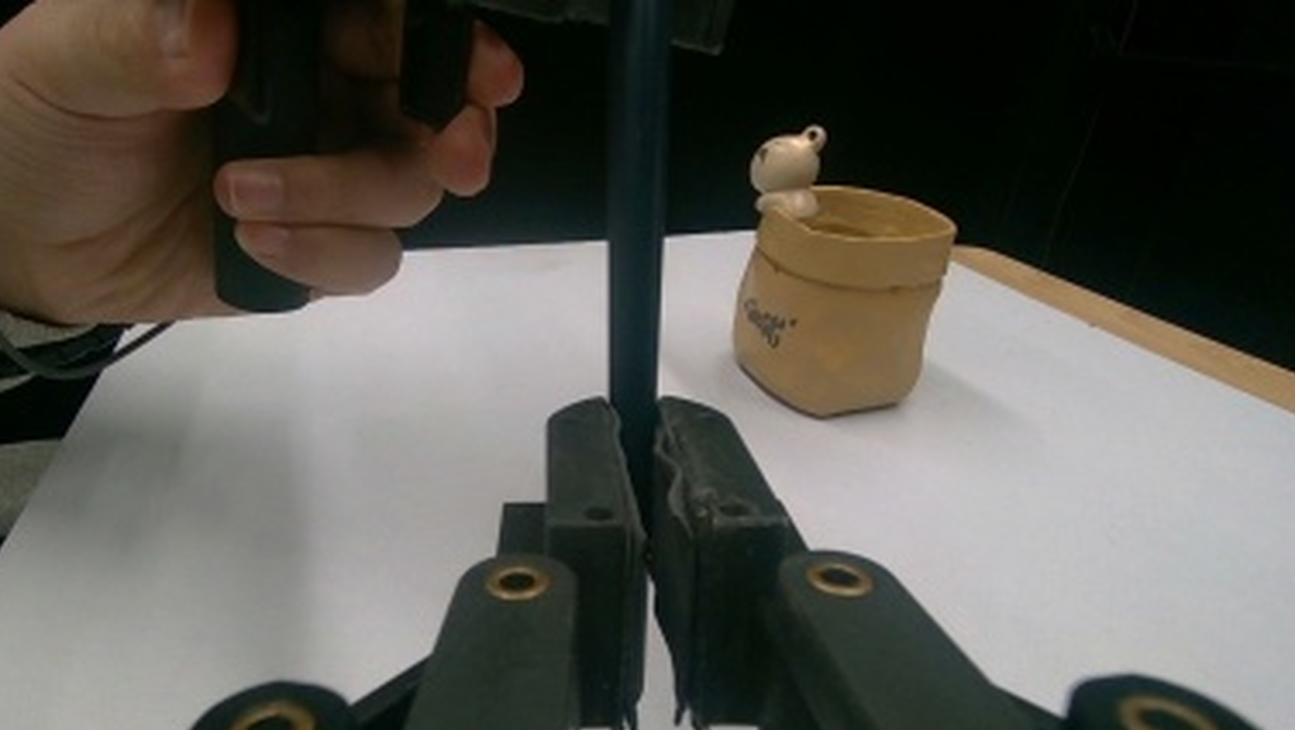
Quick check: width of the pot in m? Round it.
around 0.07 m
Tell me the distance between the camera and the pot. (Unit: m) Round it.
around 0.28 m
